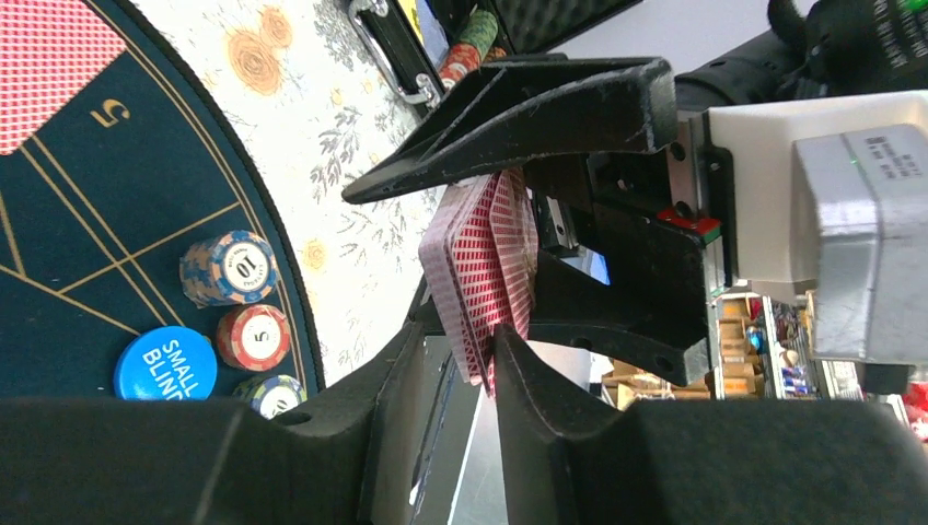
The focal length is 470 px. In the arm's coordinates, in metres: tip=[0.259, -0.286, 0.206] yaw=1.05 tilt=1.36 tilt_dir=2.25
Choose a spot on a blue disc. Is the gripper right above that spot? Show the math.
Blue disc: at (165, 366)
Spot straight below the gripper: (459, 326)
Gap right in the picture ≈ 0.006 m, ignoring height (the point only appears left of the landing spot because of the viewpoint)
Gap up in the picture ≈ -0.006 m
Picture right, in the arm's axes = (cos(yaw), sin(yaw)) = (cos(1.05), sin(1.05)) = (0.498, 0.867)
Picture up, in the arm's axes = (-sin(yaw), cos(yaw)) = (-0.867, 0.498)
Move = gap right · picture right + gap up · picture up = 0.006 · (0.498, 0.867) + (-0.006) · (-0.867, 0.498) = (0.008, 0.002) m
Goal = tip + move = (0.259, -0.286) + (0.008, 0.002) = (0.267, -0.284) m
Distance to move = √(0.008² + 0.002²) = 0.008 m
Lined up (within 0.02 m)? 0.008 < 0.02, so yes
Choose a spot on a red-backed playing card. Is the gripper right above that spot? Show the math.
Red-backed playing card: at (59, 44)
Spot straight below the gripper: (459, 326)
Gap right in the picture ≈ -0.068 m
Gap up in the picture ≈ 0.141 m
Picture right, in the arm's axes = (cos(yaw), sin(yaw)) = (cos(1.05), sin(1.05)) = (0.498, 0.867)
Picture up, in the arm's axes = (-sin(yaw), cos(yaw)) = (-0.867, 0.498)
Move = gap right · picture right + gap up · picture up = -0.068 · (0.498, 0.867) + 0.141 · (-0.867, 0.498) = (-0.156, 0.011) m
Goal = tip + move = (0.259, -0.286) + (-0.156, 0.011) = (0.103, -0.275) m
Distance to move = √((-0.156)² + 0.011²) = 0.156 m
Lined up (within 0.02 m)? 0.156 ≥ 0.02, so no
